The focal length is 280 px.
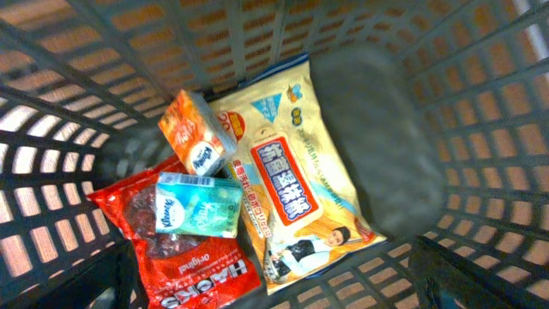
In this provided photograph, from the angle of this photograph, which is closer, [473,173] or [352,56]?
[473,173]

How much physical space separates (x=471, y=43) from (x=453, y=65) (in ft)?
0.087

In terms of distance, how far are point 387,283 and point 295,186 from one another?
126 mm

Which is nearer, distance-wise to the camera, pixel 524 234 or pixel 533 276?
pixel 533 276

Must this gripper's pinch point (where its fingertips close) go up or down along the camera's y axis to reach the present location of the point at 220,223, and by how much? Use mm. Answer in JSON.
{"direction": "down", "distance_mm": 29}

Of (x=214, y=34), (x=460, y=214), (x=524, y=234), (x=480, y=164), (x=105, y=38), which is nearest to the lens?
(x=105, y=38)

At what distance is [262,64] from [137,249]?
0.717ft

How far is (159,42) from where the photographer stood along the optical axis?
0.178 meters

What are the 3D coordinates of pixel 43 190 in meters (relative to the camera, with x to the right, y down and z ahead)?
(-0.182, 0.028, 0.217)

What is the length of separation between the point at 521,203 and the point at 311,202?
18.3cm

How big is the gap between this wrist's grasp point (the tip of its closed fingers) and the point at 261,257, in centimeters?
20.2

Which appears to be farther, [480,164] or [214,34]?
[480,164]

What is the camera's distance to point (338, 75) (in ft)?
1.077

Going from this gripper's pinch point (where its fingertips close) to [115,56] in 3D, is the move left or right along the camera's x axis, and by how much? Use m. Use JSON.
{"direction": "left", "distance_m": 0.098}

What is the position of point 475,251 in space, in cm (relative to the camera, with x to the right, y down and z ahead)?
(18.4, 8.8, 25.3)

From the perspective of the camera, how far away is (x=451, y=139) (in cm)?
29.4

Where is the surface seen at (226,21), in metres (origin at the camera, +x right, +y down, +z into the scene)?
(-0.032, -0.089, 0.184)

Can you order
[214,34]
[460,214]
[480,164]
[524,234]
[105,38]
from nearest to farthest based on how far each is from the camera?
1. [105,38]
2. [214,34]
3. [524,234]
4. [480,164]
5. [460,214]

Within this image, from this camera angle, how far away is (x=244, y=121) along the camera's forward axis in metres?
0.278

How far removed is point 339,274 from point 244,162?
0.158 m

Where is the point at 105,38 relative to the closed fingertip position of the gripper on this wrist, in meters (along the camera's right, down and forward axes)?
(-0.094, -0.099, 0.059)

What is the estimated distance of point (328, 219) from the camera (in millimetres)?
281

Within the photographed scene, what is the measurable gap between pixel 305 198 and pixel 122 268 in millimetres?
213

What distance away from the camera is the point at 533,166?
225mm

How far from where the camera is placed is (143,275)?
0.267 metres

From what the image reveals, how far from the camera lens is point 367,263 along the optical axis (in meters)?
0.300

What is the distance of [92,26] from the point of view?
5.59 inches
